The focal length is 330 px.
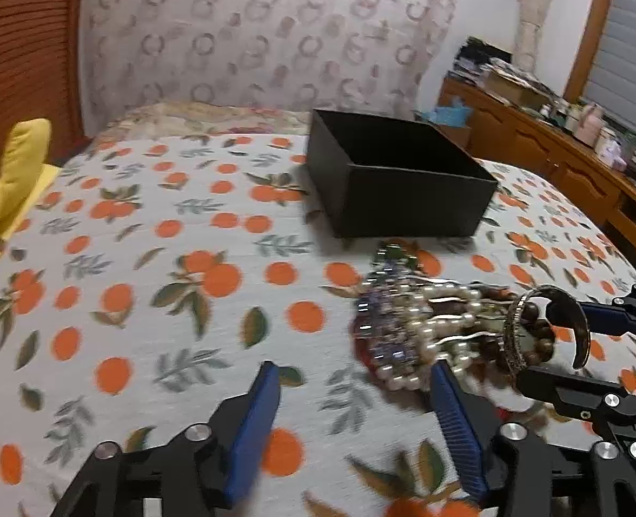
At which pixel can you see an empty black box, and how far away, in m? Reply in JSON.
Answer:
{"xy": [401, 187], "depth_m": 0.214}

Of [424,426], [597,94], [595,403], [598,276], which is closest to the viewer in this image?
[595,403]

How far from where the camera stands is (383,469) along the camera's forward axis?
0.12 m

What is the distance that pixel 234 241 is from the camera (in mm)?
219

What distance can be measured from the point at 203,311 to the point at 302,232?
0.310 ft

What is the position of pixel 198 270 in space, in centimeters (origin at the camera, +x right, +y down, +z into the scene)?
(-7.4, 0.7, 19.5)

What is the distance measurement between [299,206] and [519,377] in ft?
0.65

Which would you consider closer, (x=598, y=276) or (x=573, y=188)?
(x=598, y=276)

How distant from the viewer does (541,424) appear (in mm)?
136

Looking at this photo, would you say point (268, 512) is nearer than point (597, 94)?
Yes

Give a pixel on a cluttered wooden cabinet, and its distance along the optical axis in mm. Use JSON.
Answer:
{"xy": [574, 176], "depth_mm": 1140}

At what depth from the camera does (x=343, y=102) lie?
2.06 metres

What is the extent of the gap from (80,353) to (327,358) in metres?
0.13

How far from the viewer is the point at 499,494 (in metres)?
0.05

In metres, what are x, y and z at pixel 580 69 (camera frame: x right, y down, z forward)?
(1.508, -1.203, 1.285)

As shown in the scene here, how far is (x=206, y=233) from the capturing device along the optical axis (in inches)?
8.75

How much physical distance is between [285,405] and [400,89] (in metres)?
2.31

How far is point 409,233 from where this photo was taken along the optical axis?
24.7cm

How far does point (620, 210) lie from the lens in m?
0.93
